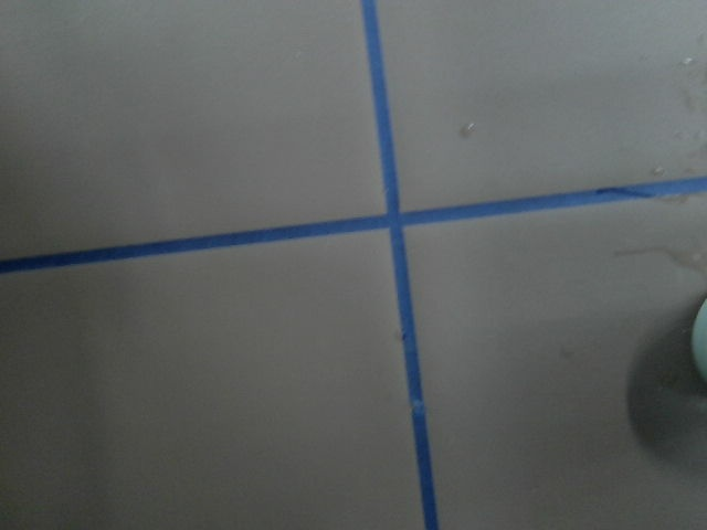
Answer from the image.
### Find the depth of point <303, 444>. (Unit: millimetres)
~372 millimetres.

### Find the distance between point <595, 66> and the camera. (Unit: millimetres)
~335 millimetres.

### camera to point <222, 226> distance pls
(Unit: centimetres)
~36.3 centimetres.

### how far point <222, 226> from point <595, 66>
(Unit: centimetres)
~27.3 centimetres.

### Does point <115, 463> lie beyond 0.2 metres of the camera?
Yes.

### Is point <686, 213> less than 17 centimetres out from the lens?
No.

